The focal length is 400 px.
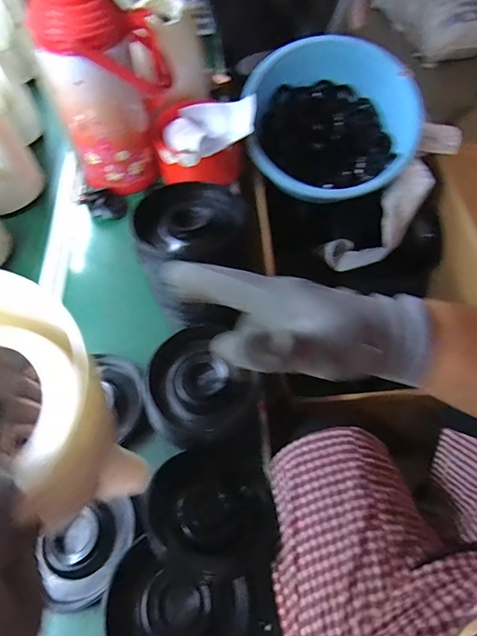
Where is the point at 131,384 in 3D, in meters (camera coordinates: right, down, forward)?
(-0.164, 0.102, 0.617)

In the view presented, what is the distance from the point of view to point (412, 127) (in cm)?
90.2

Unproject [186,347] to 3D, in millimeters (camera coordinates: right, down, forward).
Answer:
(-72, 41, 563)

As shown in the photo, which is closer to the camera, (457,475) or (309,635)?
(309,635)

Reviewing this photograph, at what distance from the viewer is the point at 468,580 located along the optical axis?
334mm

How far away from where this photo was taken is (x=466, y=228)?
34.09 inches

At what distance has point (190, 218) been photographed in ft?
1.788

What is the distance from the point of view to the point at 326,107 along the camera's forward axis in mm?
1033

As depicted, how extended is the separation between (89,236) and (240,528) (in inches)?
24.50

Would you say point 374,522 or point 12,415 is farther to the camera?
point 374,522

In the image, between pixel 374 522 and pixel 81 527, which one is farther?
pixel 81 527

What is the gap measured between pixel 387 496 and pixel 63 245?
0.714 m

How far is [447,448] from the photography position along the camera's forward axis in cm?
57.9

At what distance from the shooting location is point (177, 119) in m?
0.869

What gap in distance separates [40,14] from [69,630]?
842mm

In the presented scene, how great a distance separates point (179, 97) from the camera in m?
0.857

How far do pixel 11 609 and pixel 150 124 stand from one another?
820mm

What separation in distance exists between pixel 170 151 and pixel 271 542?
69.3 centimetres

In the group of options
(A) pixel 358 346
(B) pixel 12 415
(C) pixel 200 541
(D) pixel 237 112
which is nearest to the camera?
(A) pixel 358 346

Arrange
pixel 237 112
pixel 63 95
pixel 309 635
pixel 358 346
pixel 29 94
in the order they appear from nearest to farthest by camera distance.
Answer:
pixel 358 346
pixel 309 635
pixel 63 95
pixel 237 112
pixel 29 94

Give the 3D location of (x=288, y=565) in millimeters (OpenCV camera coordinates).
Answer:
(56, 277, 453)

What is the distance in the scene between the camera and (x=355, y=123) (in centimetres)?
101.7

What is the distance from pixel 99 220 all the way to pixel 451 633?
0.816m
